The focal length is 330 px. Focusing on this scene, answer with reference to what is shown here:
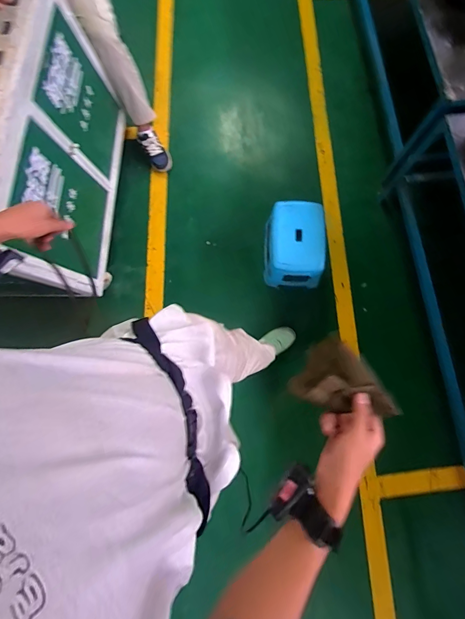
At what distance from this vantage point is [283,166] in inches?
61.88

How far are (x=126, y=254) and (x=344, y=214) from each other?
120.9cm

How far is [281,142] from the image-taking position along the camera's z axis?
1588mm

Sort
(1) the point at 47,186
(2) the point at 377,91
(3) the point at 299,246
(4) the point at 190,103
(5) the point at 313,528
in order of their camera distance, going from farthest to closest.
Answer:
1. (4) the point at 190,103
2. (2) the point at 377,91
3. (3) the point at 299,246
4. (1) the point at 47,186
5. (5) the point at 313,528

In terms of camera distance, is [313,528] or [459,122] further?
[459,122]

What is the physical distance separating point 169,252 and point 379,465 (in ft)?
4.435

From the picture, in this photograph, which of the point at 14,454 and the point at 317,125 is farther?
the point at 317,125

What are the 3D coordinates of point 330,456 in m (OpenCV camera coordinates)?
(0.146, 0.195, 0.504)

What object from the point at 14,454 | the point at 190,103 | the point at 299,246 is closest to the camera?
the point at 14,454

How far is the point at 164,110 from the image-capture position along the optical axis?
1689 millimetres

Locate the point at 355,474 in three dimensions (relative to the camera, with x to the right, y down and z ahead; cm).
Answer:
(17.2, 20.9, 47.8)

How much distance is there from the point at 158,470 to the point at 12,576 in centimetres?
17.8

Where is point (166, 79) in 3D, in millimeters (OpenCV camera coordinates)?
(-373, -1330, 1675)

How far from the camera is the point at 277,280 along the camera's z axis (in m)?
1.500

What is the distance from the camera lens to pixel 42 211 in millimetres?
603

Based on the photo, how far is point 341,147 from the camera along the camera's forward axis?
1.767m

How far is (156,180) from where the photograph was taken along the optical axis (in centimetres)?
162.8

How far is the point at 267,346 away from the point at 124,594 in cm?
120.3

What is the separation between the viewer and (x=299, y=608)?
461 millimetres

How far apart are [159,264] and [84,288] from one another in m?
0.373

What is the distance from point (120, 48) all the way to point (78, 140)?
1.479 feet

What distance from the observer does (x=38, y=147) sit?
1007 millimetres

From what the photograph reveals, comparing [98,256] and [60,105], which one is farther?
[98,256]
